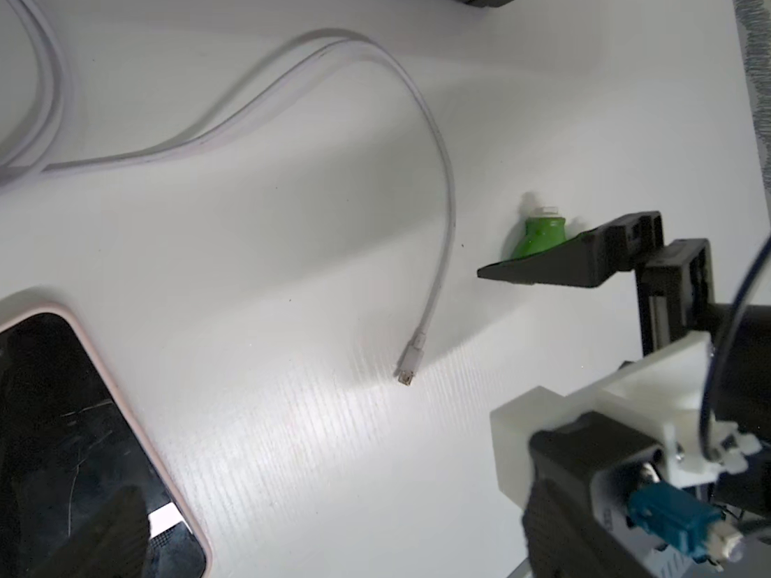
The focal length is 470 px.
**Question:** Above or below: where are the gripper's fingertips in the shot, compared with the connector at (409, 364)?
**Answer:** The gripper's fingertips appear below the connector at (409, 364) in the shot.

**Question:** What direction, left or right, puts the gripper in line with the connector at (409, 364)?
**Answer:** I'm going with right.

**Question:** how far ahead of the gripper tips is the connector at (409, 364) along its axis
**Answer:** 17.4 cm from the fingertips.

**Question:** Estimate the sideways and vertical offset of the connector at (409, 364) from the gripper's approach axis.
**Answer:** You'd move 4.6 cm to the right and 11.4 cm down.

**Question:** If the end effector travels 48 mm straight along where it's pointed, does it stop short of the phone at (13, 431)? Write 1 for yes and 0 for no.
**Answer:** 1

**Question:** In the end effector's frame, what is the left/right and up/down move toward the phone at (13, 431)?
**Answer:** The in-plane displacement from the gripper axis to the phone at (13, 431) amounts to 13.6 cm to the left and 6.7 cm down.

